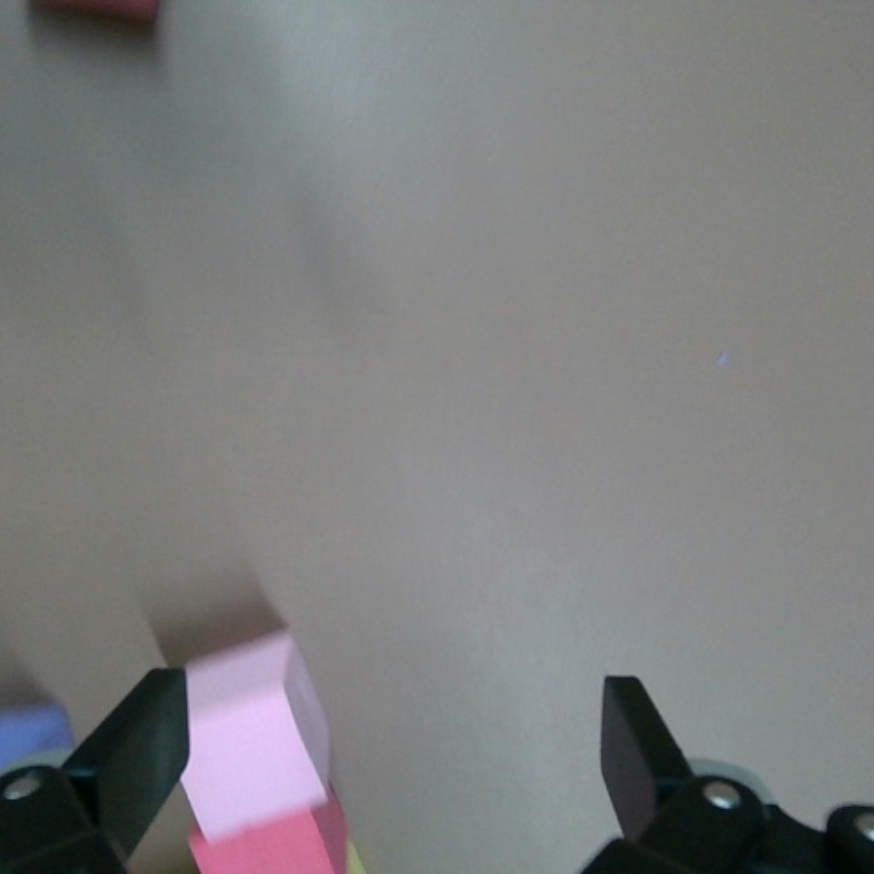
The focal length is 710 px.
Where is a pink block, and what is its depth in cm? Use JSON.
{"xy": [259, 732], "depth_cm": 31.9}
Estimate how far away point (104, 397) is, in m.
0.352
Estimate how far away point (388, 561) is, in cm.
37.9
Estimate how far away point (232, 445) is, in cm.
36.2
